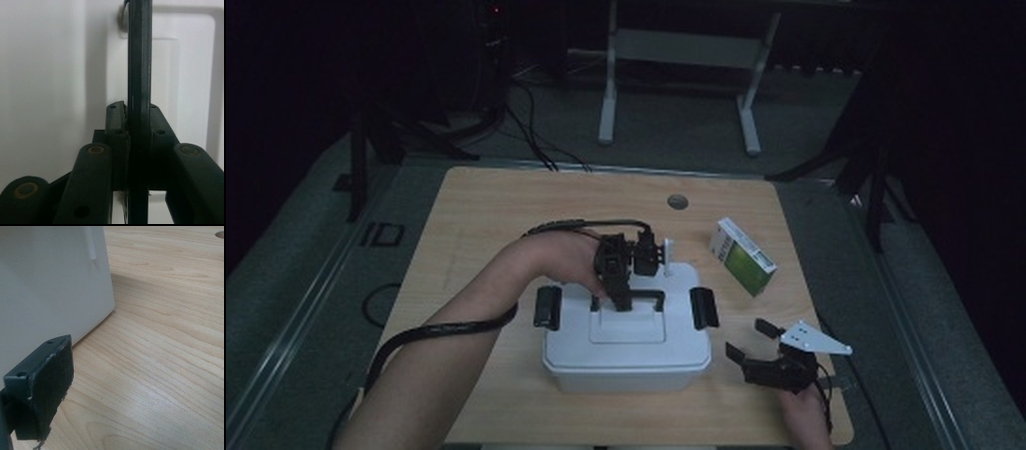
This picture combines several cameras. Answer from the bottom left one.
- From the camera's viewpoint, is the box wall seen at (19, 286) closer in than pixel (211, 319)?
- Yes
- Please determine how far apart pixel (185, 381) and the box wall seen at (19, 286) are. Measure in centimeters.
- Approximately 13.0 centimetres
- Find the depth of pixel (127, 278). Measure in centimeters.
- Approximately 27.8 centimetres
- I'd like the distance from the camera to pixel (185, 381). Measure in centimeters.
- Approximately 14.7 centimetres
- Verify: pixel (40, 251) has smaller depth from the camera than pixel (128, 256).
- Yes
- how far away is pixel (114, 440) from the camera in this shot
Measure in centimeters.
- Approximately 12.6 centimetres
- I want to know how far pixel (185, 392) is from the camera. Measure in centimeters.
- Approximately 14.0 centimetres
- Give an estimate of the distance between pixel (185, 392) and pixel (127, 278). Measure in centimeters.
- Approximately 18.6 centimetres
